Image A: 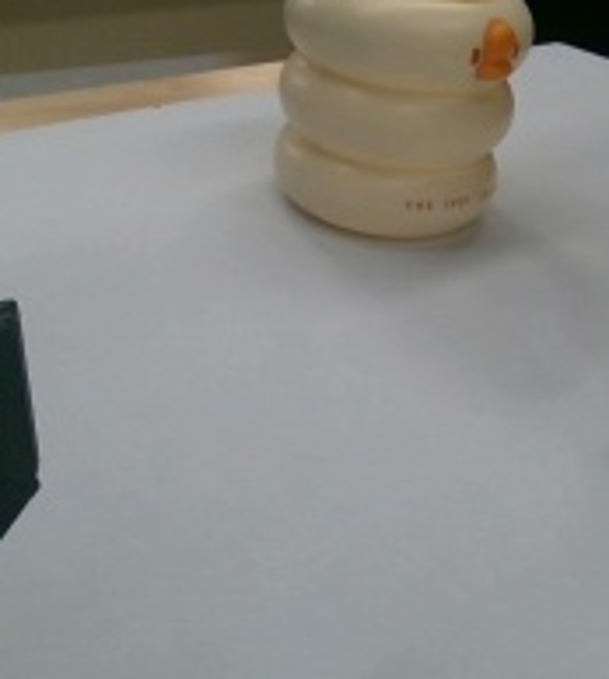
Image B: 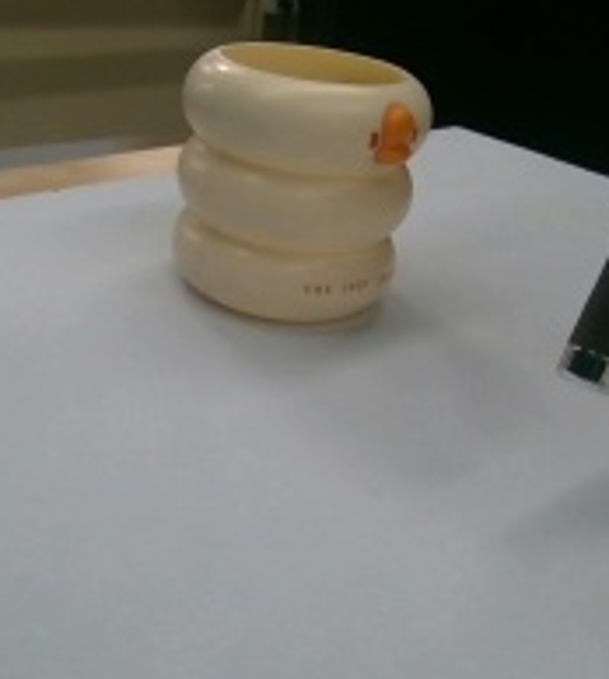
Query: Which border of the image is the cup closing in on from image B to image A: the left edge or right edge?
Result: right edge
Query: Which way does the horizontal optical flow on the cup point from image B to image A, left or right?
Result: right
